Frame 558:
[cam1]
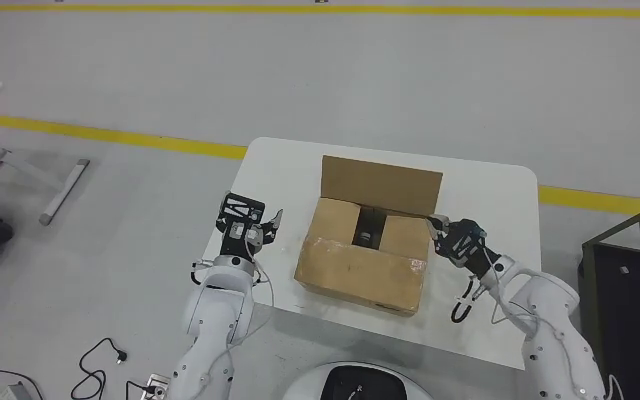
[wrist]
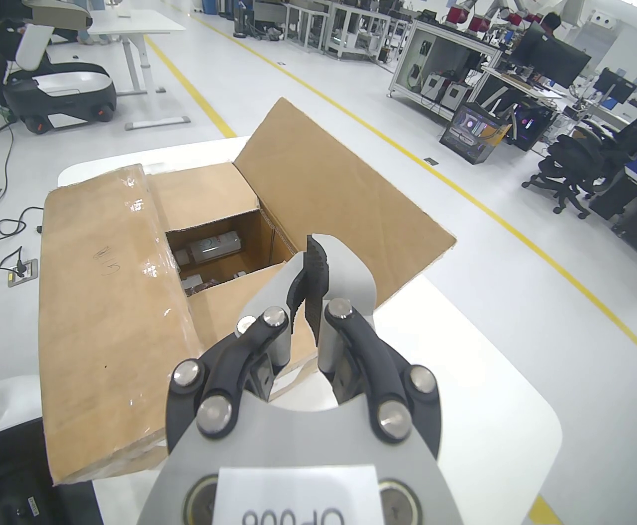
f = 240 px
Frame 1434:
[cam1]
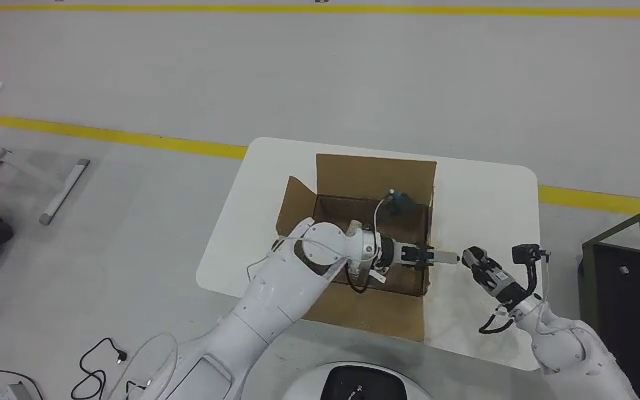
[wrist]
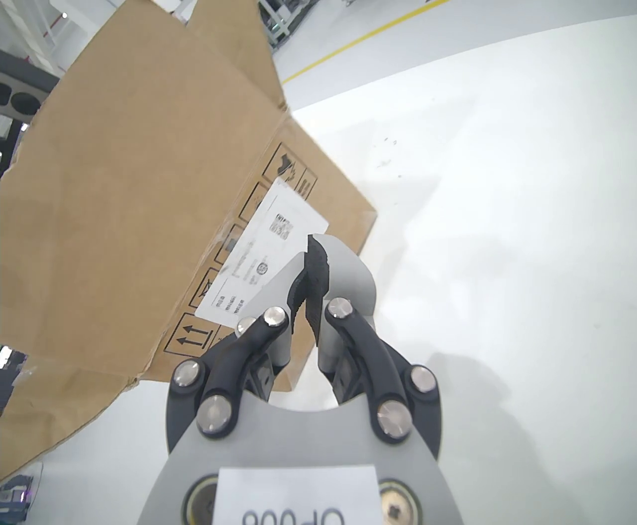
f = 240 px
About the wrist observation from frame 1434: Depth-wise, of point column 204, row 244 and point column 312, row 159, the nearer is point column 204, row 244.
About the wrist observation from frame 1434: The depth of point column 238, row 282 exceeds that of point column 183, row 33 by 0.2 ft.
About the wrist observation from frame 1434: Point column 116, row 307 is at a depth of 0.5 ft.
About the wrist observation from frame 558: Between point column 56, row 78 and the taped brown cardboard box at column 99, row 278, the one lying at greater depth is point column 56, row 78.
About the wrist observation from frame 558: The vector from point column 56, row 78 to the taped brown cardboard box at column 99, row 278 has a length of 7.2 ft.
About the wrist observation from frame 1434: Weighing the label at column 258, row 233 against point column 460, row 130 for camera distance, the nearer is the label at column 258, row 233.
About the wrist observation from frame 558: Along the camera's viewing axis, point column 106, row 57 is 8.1 ft out.
